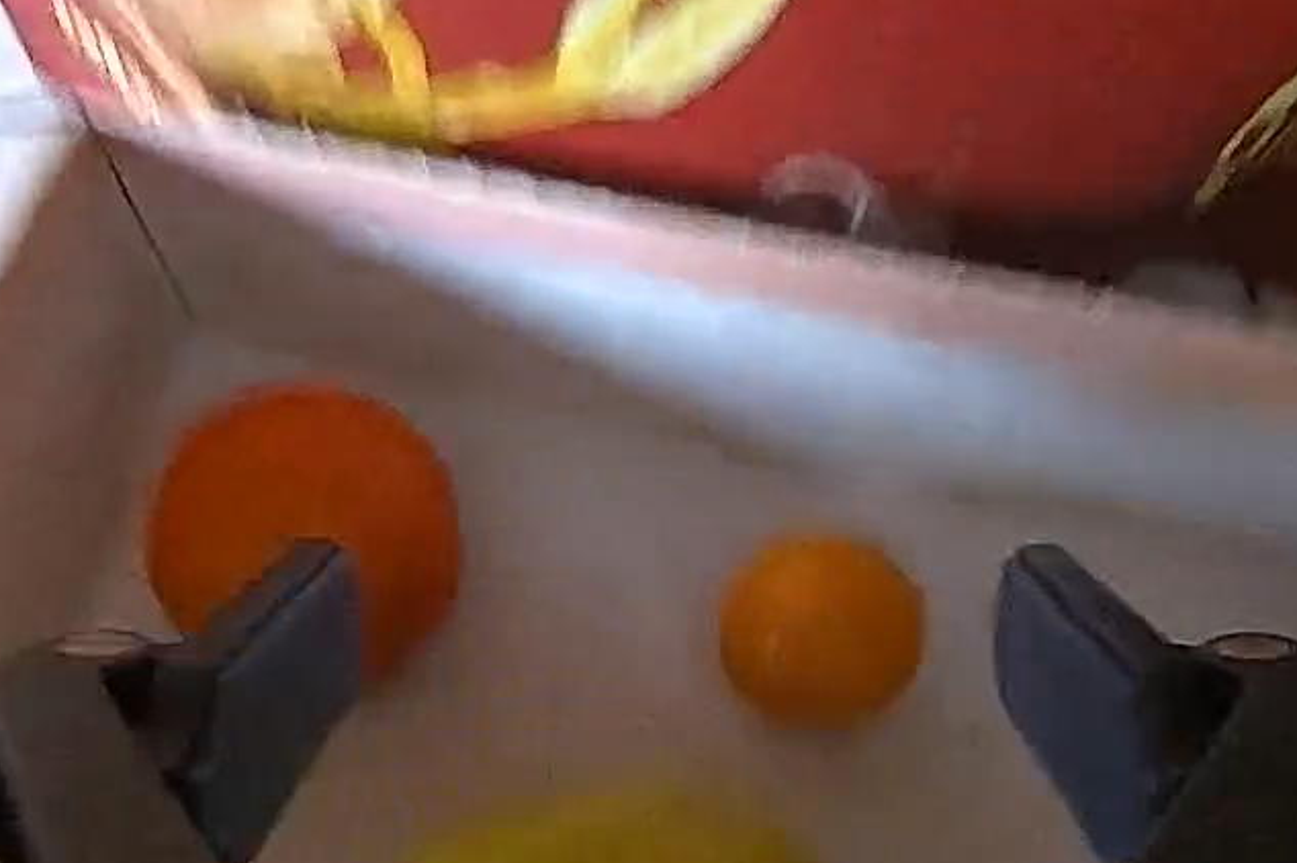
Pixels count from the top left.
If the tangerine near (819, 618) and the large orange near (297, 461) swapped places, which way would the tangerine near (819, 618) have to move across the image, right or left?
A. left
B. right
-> A
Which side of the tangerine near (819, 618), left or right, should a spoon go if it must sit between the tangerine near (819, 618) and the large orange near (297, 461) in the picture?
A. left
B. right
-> A
